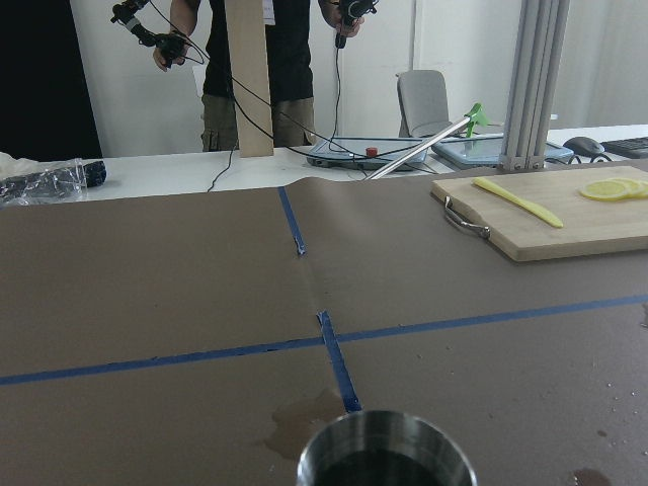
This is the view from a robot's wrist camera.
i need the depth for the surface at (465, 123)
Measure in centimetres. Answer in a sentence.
The camera sees the surface at (465, 123) at a depth of 127.9 cm.
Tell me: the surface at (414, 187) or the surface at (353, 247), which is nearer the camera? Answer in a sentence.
Out of the surface at (414, 187) and the surface at (353, 247), closest to the camera is the surface at (353, 247).
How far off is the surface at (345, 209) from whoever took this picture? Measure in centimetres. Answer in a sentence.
The camera sees the surface at (345, 209) at a depth of 63.5 cm.
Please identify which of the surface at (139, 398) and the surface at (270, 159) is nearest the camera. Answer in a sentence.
Checking the surface at (139, 398) against the surface at (270, 159), the one with less depth is the surface at (139, 398).
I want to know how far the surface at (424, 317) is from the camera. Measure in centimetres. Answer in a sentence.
Looking through the camera, the surface at (424, 317) is about 40.2 cm away.
